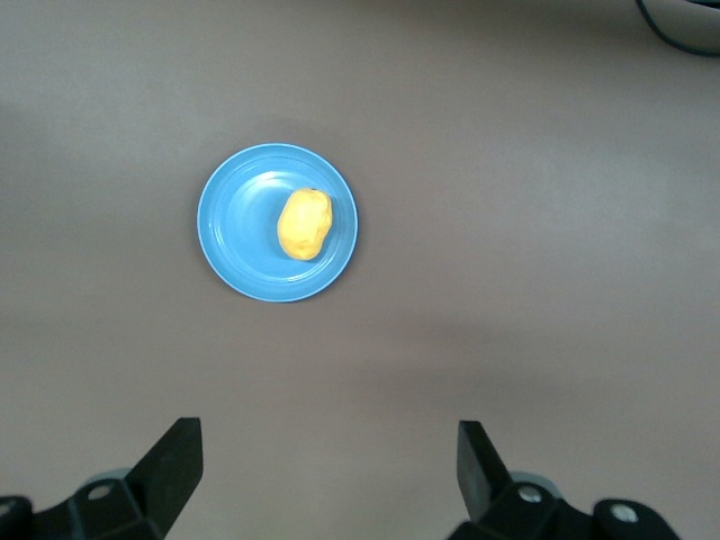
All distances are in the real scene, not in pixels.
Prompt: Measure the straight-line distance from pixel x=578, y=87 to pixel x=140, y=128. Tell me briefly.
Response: Around 57.4 centimeters, point to point.

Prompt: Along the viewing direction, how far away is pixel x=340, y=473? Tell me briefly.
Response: Roughly 62.4 centimeters from the viewpoint.

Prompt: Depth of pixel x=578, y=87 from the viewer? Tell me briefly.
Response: It's about 58.3 centimeters away.

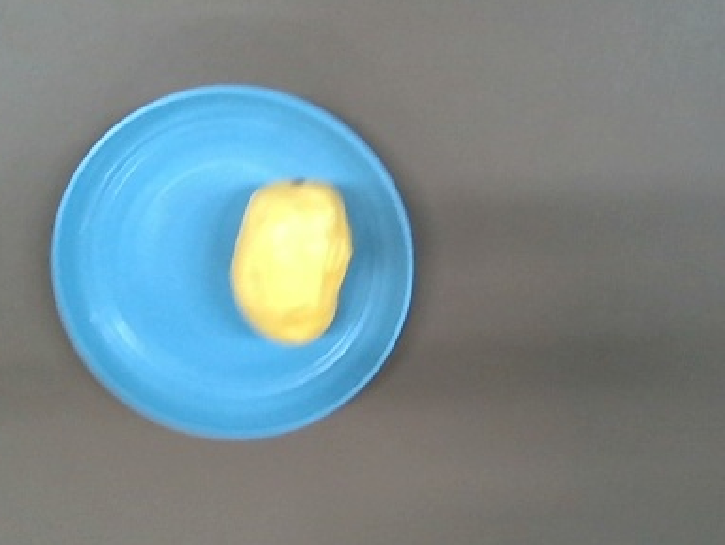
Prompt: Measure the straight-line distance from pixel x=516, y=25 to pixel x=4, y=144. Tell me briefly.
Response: Around 28.8 centimeters, point to point.

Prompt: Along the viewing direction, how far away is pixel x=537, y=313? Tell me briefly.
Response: Roughly 44.0 centimeters from the viewpoint.

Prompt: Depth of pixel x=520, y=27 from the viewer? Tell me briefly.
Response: It's about 40.3 centimeters away.

